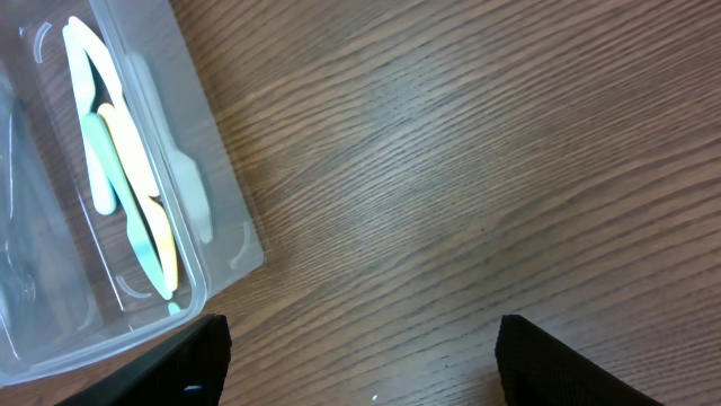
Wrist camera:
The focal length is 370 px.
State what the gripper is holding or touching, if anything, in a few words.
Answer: Nothing visible
What's farther from the viewpoint: point (211,386) or point (160,68)?
Answer: Point (160,68).
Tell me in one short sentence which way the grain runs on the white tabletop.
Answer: The tabletop is brown, not white, and its grain runs diagonally, rising from lower left to upper right.
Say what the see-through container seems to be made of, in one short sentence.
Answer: It seems to be made of clear plastic.
